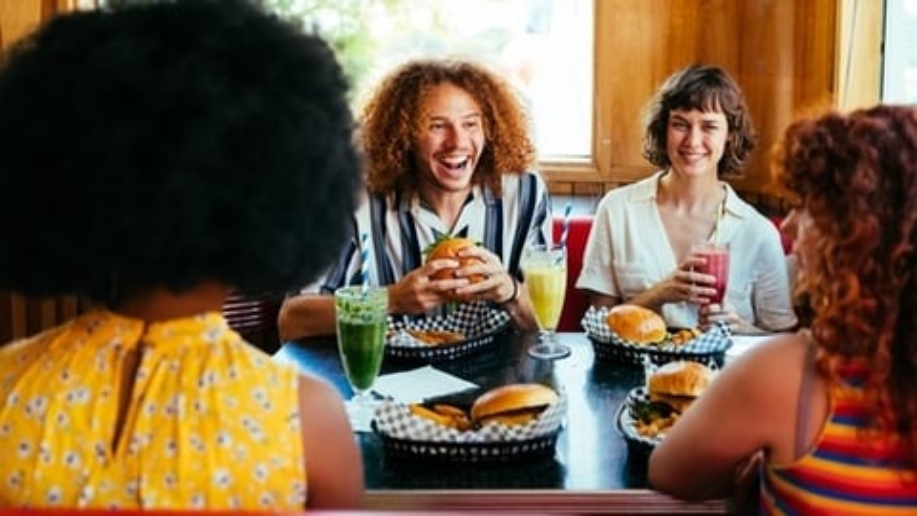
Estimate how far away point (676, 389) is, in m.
1.80
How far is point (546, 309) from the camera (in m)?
2.32
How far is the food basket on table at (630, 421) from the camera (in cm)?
175.6
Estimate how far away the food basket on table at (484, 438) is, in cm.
166.2
